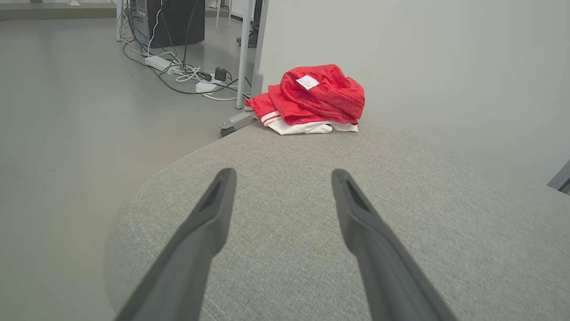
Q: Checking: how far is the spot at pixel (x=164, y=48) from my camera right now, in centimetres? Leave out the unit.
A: 183.0
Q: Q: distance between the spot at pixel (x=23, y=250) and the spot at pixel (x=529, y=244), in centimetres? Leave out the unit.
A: 100.4
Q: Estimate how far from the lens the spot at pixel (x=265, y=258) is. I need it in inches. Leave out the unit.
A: 8.9
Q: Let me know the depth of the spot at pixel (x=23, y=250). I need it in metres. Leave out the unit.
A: 0.618
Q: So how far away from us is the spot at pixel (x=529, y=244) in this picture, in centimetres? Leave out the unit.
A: 26.2
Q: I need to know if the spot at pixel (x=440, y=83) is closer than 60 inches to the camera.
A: Yes.
